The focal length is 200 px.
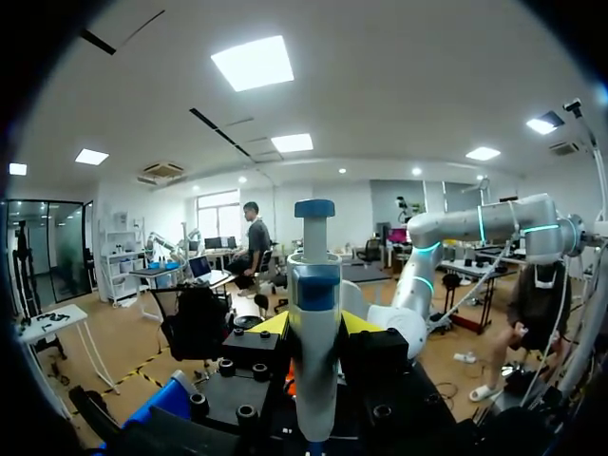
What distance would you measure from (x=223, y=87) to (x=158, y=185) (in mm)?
3834

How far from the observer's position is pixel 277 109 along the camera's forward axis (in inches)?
78.63

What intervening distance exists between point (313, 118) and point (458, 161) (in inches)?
137.57

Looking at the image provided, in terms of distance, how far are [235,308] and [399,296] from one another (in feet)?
9.950

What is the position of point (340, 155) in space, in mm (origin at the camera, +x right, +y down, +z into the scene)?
(530, -1603, 3683)

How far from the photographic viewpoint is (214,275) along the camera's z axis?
212.6 cm

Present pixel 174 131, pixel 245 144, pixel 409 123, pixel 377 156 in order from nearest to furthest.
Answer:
pixel 174 131 → pixel 409 123 → pixel 245 144 → pixel 377 156

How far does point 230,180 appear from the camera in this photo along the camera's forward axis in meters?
4.410

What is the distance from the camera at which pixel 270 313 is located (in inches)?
113.25

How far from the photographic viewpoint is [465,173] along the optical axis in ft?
13.215

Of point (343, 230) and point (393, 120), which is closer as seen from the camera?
point (393, 120)

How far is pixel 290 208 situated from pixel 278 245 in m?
1.179

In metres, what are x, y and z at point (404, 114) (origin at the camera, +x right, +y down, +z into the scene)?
(1.170, -1.587, 2.055)

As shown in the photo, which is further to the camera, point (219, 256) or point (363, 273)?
point (219, 256)

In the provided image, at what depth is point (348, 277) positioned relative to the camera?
6.246ft

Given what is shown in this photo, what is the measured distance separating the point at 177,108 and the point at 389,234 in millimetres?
5145

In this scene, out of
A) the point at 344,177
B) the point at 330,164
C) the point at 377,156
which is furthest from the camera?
the point at 344,177

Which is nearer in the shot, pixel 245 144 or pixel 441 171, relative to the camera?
pixel 245 144

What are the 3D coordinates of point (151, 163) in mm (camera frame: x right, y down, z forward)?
(-2960, -1350, 2619)

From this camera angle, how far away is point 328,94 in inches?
69.18

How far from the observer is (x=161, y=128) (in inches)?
68.12

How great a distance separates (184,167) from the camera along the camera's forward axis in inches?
129.81

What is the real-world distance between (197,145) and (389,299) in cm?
401.6
